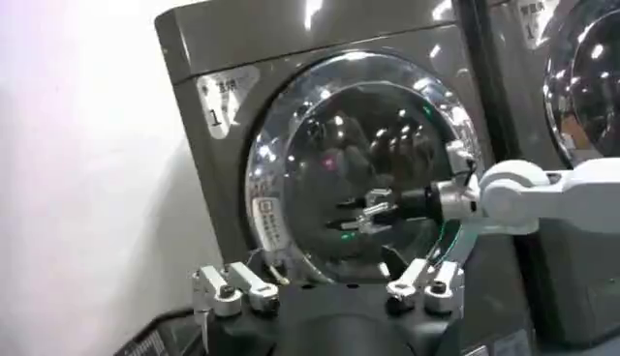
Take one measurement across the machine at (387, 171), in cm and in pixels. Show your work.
Actual size ~ 70.7 cm
Opposite edges: (209, 212), (490, 148)
Apparent size = sqrt((490 - 209)**2 + (212 - 148)**2) = 288 px
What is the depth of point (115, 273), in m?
1.46
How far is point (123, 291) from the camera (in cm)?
146.5
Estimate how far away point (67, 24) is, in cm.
146.6
